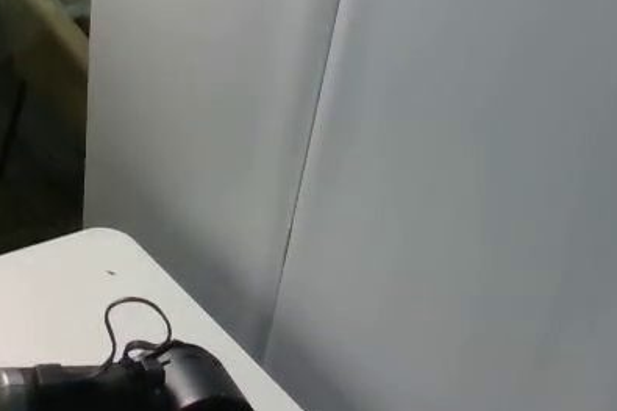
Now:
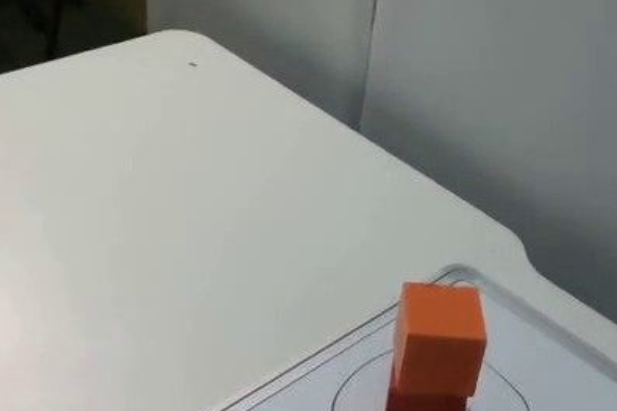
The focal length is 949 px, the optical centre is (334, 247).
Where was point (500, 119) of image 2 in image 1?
[389, 382]
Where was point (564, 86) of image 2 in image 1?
[444, 375]
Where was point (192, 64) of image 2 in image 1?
[110, 272]
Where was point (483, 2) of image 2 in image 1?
[378, 280]
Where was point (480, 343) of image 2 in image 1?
out of view
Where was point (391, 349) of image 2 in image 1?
out of view
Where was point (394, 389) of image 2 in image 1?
out of view
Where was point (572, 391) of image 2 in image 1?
out of view
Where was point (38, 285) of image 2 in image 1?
out of view
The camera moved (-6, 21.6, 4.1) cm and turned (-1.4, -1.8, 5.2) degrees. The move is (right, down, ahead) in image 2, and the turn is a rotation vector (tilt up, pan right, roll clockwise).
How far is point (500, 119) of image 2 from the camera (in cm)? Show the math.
In image 1: (389, 382)
Lens distortion: small
With the camera's turn undone = (389, 382) rotated by (1.4, 1.8, -5.2) degrees = (430, 352)
Disparity in y = 352 − 119 = 233 px
Pixels from centre = 352 − 247 = 105 px
Depth = (focal length × move down − pixels from centre × move ahead) / disparity = (949 × 21.6 − 105 × 4.1) / 233 = (20498.4 − 430.5) / 233 = 20067.9 / 233 = 86.1 cm
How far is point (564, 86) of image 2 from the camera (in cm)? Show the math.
In image 1: (444, 375)
Lens distortion: small
With the camera's turn undone = (444, 375) rotated by (1.4, 1.8, -5.2) degrees = (484, 340)
Disparity in y = 340 − 86 = 254 px
Pixels from centre = 340 − 247 = 93 px
Depth = (focal length × move down − pixels from centre × move ahead) / disparity = (949 × 21.6 − 93 × 4.1) / 254 = (20498.4 − 381.3) / 254 = 20117.1 / 254 = 79.2 cm
